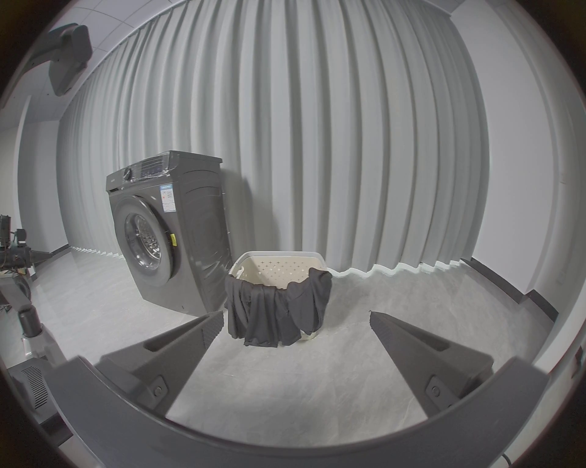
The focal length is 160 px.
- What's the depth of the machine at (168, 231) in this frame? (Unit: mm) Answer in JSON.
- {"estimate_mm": 558}
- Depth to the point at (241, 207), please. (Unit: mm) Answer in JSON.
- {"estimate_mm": 1085}
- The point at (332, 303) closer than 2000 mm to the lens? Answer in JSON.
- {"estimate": true}
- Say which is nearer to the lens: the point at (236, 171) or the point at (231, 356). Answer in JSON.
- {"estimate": "point at (231, 356)"}
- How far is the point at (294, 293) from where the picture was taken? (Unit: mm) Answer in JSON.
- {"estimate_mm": 507}
